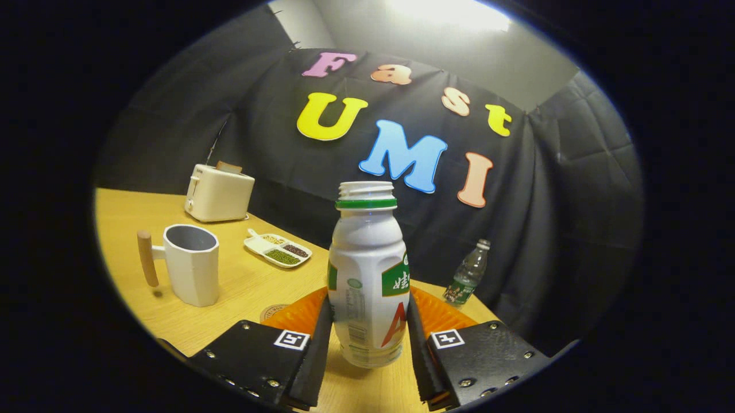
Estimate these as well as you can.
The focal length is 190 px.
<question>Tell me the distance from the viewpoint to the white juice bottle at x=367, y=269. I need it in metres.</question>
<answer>approx. 0.096 m</answer>
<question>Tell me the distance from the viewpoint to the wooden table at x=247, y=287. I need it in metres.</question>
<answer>approx. 0.226 m</answer>
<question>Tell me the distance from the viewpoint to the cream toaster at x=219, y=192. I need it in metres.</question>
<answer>approx. 0.389 m</answer>
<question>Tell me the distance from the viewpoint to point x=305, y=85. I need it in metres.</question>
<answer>approx. 0.676 m</answer>
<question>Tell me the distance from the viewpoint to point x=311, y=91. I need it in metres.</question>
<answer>approx. 0.681 m</answer>
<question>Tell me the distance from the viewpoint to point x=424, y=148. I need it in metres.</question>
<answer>approx. 0.709 m</answer>
